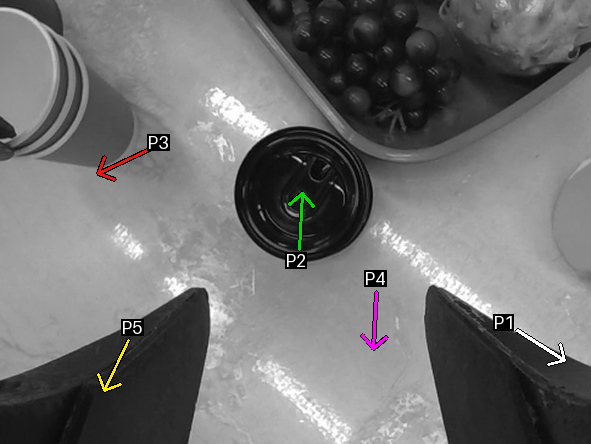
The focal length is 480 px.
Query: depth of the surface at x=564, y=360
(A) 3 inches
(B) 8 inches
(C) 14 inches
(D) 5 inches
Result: (A)
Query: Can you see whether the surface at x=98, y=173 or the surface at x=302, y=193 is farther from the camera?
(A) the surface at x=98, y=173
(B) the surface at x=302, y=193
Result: (A)
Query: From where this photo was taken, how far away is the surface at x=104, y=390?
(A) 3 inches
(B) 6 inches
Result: (A)
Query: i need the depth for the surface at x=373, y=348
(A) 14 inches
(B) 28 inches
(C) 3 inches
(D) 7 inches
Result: (A)
